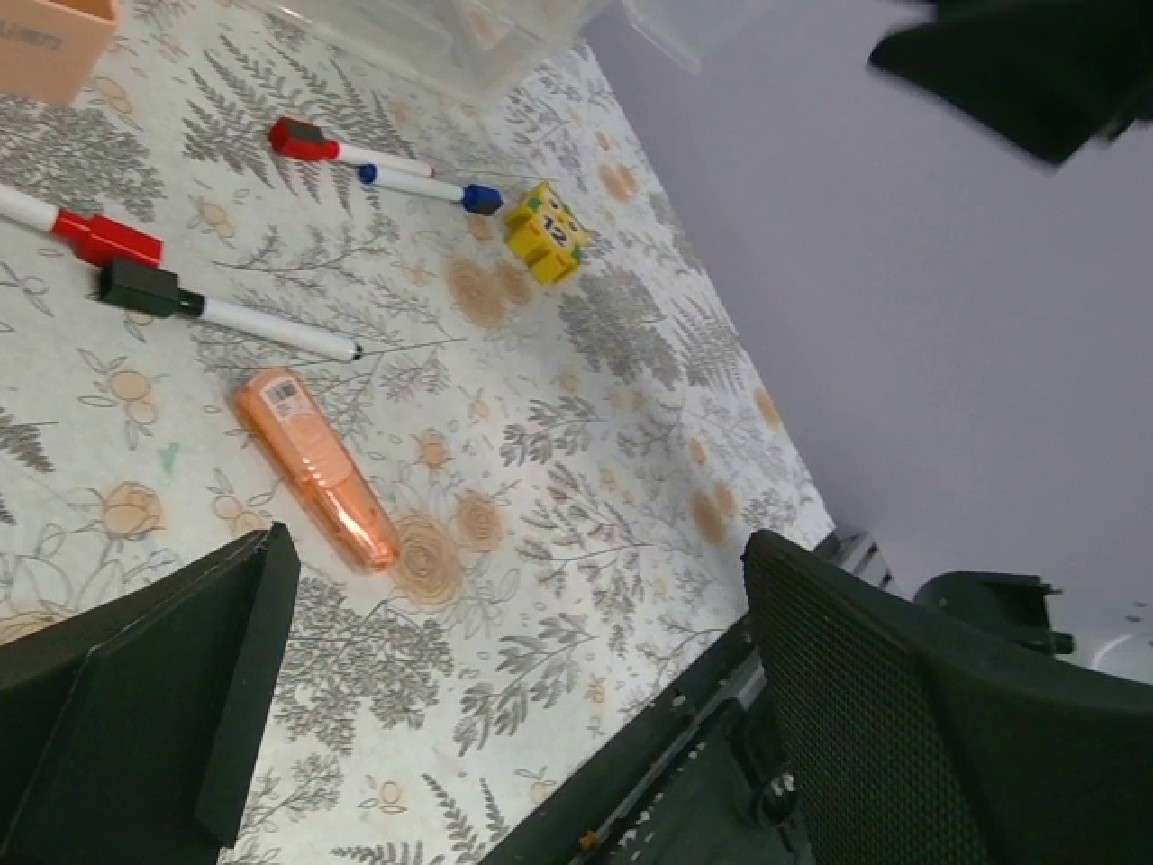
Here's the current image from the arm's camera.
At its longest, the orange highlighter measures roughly 8 cm.
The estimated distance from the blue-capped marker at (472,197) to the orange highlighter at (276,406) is 23 cm.
